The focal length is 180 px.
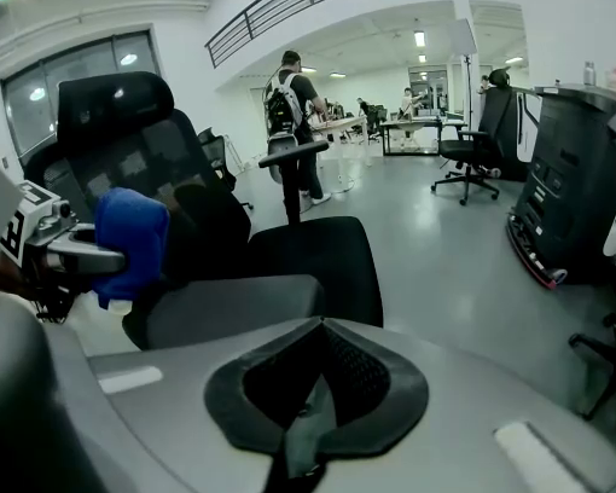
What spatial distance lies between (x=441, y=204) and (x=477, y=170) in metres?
0.704

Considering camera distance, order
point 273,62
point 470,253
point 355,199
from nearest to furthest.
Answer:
point 470,253 < point 355,199 < point 273,62

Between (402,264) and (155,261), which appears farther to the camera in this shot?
(402,264)

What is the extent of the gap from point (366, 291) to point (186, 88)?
5.481m

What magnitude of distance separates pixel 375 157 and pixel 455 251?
245.2cm

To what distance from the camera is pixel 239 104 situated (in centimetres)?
422.7

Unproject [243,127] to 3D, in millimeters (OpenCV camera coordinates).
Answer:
(-1953, -3409, 4581)

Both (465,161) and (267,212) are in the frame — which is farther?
(267,212)

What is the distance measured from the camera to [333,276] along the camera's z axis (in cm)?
49.2

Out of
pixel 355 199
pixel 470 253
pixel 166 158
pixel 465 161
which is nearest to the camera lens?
pixel 166 158

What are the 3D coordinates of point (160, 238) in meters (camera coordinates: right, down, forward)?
(-0.167, -0.005, 0.178)

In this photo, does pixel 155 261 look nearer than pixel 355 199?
Yes

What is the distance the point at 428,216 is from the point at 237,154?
5.109 meters

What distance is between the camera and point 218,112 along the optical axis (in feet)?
12.628

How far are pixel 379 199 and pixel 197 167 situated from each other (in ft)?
5.402

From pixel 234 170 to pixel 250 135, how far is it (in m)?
1.258

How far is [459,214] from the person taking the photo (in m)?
1.209

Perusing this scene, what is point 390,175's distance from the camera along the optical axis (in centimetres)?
209.6

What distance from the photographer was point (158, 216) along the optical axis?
0.171m

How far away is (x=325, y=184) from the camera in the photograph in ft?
7.941

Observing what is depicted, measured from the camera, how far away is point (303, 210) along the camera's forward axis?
198.3 centimetres

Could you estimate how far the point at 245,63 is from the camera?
2.715 m

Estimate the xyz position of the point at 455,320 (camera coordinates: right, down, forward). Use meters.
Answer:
(0.717, 0.388, 0.719)
